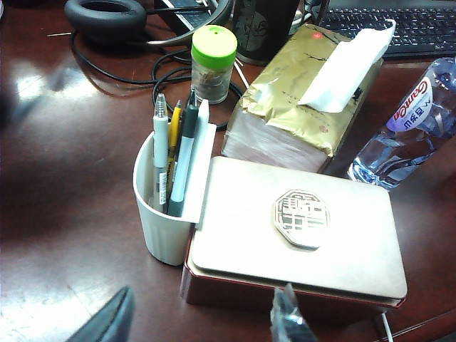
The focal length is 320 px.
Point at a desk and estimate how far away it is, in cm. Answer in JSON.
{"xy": [64, 214], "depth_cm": 30.7}
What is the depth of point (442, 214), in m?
0.381
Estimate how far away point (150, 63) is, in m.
0.441
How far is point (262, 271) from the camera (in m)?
0.216
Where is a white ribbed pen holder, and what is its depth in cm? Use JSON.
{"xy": [164, 216], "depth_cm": 21.5}
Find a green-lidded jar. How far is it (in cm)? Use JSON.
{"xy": [213, 63], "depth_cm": 35.7}
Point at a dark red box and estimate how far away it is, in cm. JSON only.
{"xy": [299, 239], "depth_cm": 22.7}
